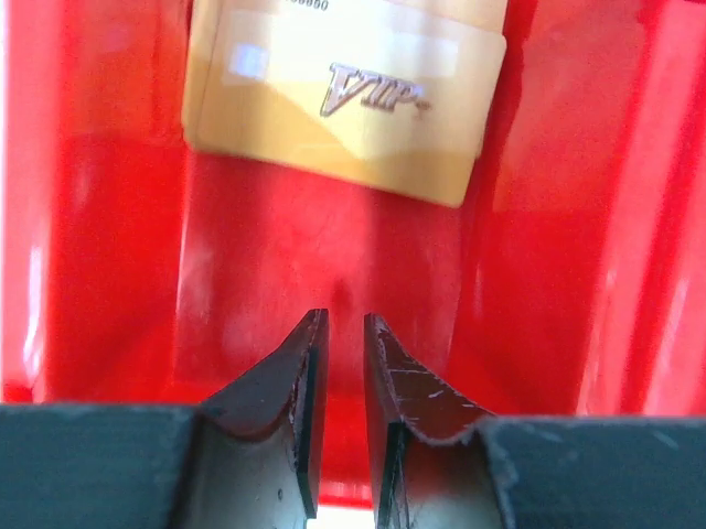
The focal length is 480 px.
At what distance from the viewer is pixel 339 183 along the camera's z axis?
156mm

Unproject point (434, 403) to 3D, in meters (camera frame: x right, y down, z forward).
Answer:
(0.014, 0.024, 0.081)

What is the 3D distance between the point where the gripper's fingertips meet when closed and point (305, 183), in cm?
4.8

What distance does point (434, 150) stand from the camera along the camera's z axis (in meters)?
0.15

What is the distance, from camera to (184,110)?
140 millimetres

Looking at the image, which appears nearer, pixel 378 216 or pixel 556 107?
pixel 556 107

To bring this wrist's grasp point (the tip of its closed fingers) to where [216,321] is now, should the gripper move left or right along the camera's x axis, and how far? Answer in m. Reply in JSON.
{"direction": "left", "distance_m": 0.042}

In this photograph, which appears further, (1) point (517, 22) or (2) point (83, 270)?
(1) point (517, 22)

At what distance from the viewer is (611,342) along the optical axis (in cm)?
9.2

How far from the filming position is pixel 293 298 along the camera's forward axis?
160 millimetres

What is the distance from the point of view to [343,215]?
158 millimetres

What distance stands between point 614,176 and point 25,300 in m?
0.12

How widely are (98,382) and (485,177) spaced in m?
0.12

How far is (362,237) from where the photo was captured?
159mm

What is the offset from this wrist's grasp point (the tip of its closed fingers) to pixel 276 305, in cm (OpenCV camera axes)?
(-2.2, -0.5, 1.1)

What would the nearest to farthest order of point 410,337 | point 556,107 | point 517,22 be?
point 556,107
point 517,22
point 410,337

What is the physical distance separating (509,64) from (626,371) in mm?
96

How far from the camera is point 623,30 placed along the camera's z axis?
9.1 cm

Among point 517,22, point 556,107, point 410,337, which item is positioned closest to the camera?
point 556,107

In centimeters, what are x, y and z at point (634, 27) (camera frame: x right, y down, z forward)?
(5.2, -4.4, 8.8)

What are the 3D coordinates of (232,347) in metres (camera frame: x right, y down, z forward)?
(-0.041, 0.028, 0.160)

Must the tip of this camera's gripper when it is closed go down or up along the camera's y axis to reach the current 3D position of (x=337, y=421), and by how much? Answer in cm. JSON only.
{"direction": "down", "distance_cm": 3.1}

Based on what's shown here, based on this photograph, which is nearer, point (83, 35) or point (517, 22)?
point (83, 35)

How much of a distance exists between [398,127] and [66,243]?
0.10 metres

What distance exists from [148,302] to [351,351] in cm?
6.8

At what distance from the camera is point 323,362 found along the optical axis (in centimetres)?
12.9

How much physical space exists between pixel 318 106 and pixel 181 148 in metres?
0.04
